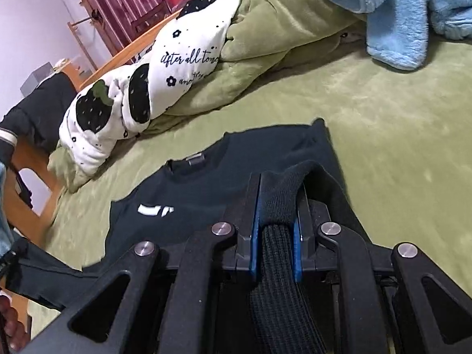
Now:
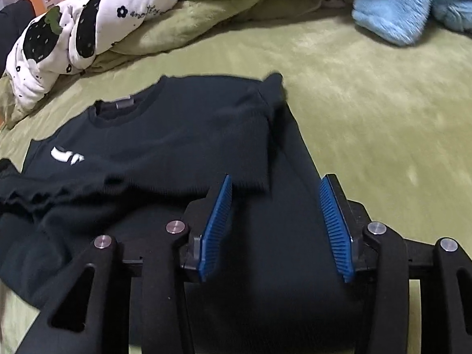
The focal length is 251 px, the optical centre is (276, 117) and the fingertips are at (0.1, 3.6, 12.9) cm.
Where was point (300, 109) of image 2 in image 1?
[341, 141]
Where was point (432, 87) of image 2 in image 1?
[437, 102]
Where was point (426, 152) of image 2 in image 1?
[437, 156]
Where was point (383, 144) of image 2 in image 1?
[405, 156]
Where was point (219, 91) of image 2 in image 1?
[278, 139]
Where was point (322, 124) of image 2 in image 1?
[359, 150]
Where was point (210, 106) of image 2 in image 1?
[275, 153]
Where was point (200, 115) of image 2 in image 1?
[267, 161]
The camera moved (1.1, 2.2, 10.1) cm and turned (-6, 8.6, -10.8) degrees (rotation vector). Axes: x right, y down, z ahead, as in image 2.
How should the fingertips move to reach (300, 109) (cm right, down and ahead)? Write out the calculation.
In image 1: (341, 141)
Lens distortion: too large to triangulate
Depth by eye ≈ 29.4 cm
Right of the camera = (x - centre x) × depth / focal length = (300 - 276) × 29.4 / 251 = 2.8 cm
Down from the camera = (y - centre y) × depth / focal length = (109 - 117) × 29.4 / 251 = -0.9 cm
Offset = (right, down, depth) - fingertips = (2.8, -0.9, 29.4) - (0.1, 3.6, 12.9) = (2.7, -4.5, 16.5) cm
Is that point where the fingertips would close? no
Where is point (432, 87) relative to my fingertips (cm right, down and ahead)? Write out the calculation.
In image 1: (437, 102)
Lens distortion: too large to triangulate
Depth by eye ≈ 27.6 cm
Right of the camera ≈ 20.0 cm
Down from the camera ≈ -3.7 cm
Offset = (right, down, depth) - fingertips = (20.0, -3.7, 27.6) - (0.1, 3.6, 12.9) = (19.9, -7.3, 14.7) cm
Is that point where the fingertips would close? no
